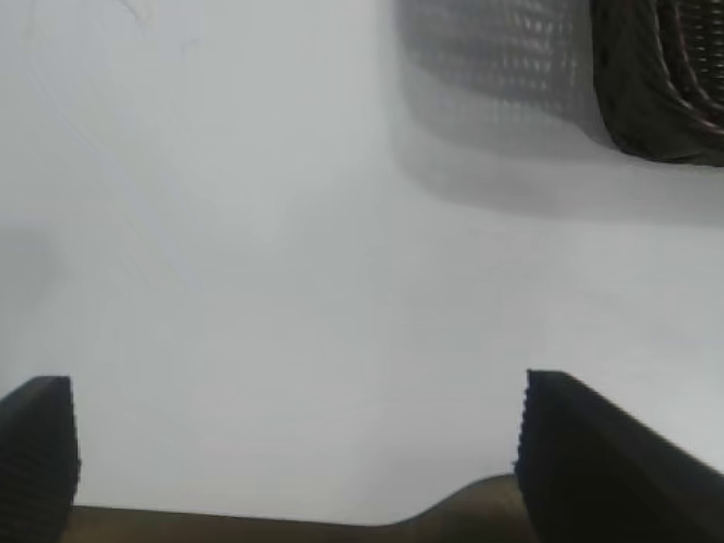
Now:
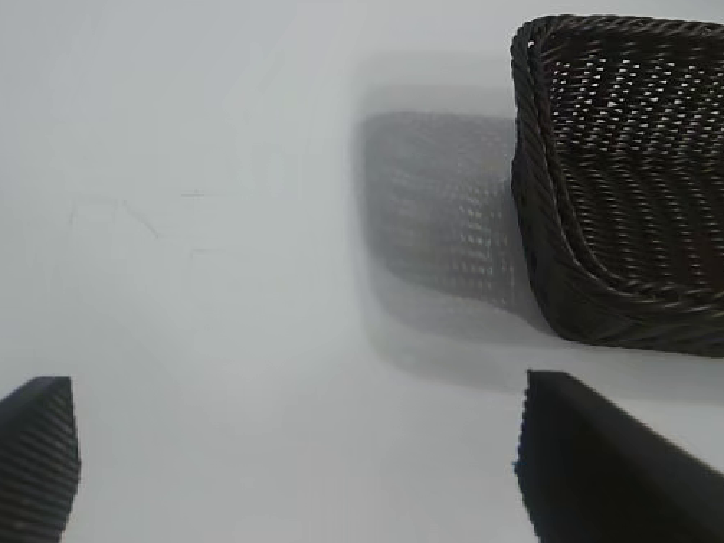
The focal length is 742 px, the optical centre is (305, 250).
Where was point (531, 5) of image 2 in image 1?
out of view
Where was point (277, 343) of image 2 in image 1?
[287, 159]
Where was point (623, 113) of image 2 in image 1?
out of view
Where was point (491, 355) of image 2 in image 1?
[537, 175]
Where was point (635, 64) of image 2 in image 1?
out of view
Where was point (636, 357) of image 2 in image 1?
[707, 179]
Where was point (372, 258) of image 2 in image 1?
[404, 49]
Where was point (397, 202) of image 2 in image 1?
out of view
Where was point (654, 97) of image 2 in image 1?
out of view
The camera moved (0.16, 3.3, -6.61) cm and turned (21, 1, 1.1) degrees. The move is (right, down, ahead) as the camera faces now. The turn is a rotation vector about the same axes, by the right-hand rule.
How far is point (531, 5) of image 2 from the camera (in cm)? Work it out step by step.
Same point in image 1: out of view, so can't triangulate
Depth by eye ≈ 61.1 cm
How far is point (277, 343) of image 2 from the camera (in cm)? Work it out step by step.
Same point in image 1: (287, 159)
Lens distortion: small
With the camera's turn undone = (287, 159) rotated by (-21, -1, -1.1) degrees = (274, 436)
Parallax in y = 436 - 343 = 93 px
Pixels from centre = 436 - 250 = 186 px
Depth = (focal length · move down - pixels from centre · move ahead) / parallax = (742 · 3.3 - 186 · (-6.61)) / 93 = (2448.6 - (-1229.46)) / 93 = 3678.06 / 93 = 39.5 cm
